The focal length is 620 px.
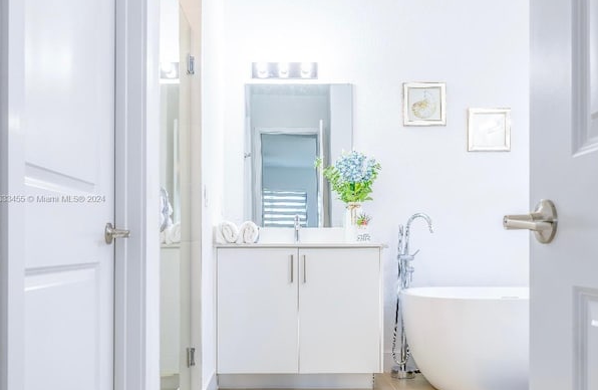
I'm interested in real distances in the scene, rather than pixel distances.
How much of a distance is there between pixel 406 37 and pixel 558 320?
351 centimetres

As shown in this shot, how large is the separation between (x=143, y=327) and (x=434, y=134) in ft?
9.25

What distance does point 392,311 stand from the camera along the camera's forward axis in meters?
4.03

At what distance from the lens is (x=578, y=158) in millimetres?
813

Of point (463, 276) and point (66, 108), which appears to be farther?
point (463, 276)

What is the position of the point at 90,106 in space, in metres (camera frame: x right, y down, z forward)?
(-0.51, -0.22, 1.52)

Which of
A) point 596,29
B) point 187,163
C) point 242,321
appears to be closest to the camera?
point 596,29

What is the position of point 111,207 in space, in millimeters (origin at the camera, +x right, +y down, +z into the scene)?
(-513, 34, 1699)

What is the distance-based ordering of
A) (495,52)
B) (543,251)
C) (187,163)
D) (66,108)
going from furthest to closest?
(495,52), (187,163), (66,108), (543,251)

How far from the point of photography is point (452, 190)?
161 inches

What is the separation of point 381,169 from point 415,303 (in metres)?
1.01

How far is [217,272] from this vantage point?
11.5 feet

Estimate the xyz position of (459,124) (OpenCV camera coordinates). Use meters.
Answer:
(1.06, -0.47, 4.10)

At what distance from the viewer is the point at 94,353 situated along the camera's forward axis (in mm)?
1536

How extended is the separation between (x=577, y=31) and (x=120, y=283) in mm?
1320

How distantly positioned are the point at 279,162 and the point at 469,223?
131cm

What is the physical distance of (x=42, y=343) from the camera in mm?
1203

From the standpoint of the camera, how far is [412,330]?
3478 mm

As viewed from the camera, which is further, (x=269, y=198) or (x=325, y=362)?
(x=269, y=198)

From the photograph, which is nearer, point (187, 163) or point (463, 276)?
point (187, 163)

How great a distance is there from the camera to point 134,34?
5.73ft

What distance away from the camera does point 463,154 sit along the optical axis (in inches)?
161

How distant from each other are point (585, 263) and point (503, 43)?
12.0 feet
